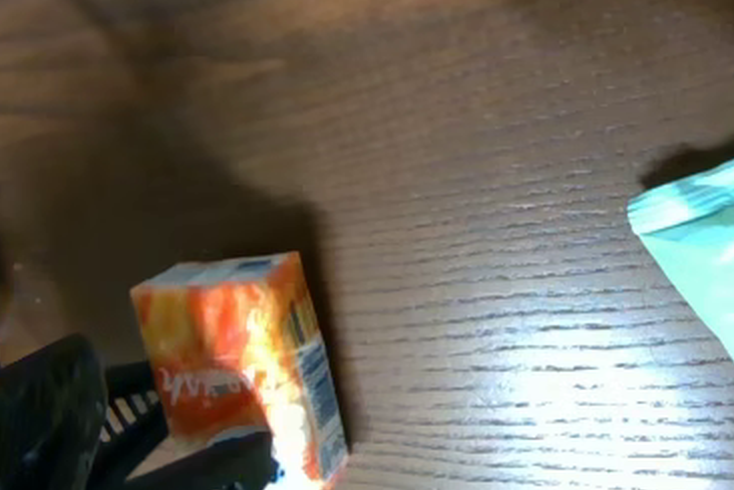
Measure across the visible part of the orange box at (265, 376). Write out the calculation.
Actual size ≈ 5.4 cm
Edge pixels: (163, 405), (325, 360)
Size in pixels = √((325 − 163)² + (405 − 360)²) = 168 px
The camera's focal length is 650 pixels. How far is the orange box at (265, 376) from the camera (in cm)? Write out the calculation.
Distance from the camera = focal length × actual size ÷ size in pixels = 650 × 5.4 ÷ 168 = 20.9 cm
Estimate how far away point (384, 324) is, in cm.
20.9
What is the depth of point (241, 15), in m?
0.216
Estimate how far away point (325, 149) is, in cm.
20.9
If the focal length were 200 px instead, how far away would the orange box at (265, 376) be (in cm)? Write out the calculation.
Distance from the camera = focal length × actual size ÷ size in pixels = 200 × 5.4 ÷ 168 = 6.4 cm
